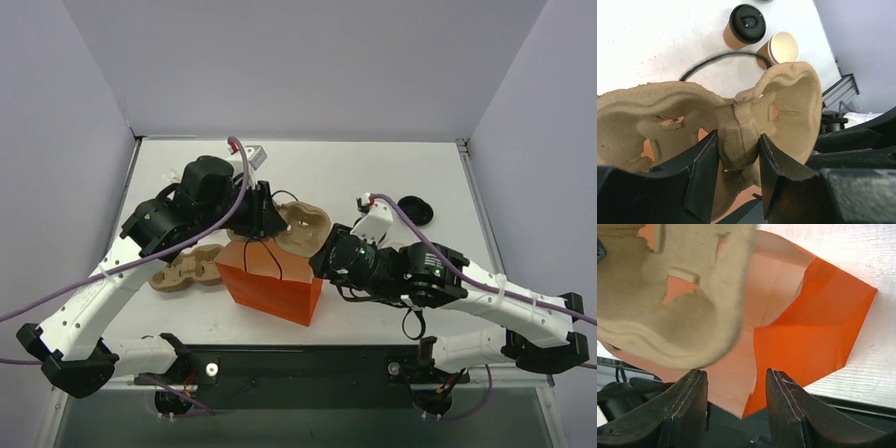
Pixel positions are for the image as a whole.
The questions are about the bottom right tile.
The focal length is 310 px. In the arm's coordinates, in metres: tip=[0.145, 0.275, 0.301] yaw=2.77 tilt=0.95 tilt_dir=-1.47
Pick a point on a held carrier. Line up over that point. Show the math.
Held carrier: pixel (646, 242)
Going straight down, the gripper lands at: (847, 333)
Gap right in the image ≈ -0.056 m
Gap up in the image ≈ 0.065 m
Image right, in the arm's axes = (cos(yaw), sin(yaw)) = (cos(2.77), sin(2.77)) = (-0.932, 0.363)
Image up, in the arm's axes = (-sin(yaw), cos(yaw)) = (-0.363, -0.932)
Move = gap right * image right + gap up * image up = -0.056 * (-0.932, 0.363) + 0.065 * (-0.363, -0.932) = (0.029, -0.081) m
Goal = tip + move = (0.145, 0.275) + (0.029, -0.081) = (0.174, 0.194) m
Length of the move = sqrt(0.029^2 + (-0.081)^2) = 0.086 m
Lined up before the move (within 0.02 m)? 0.086 >= 0.02, so no
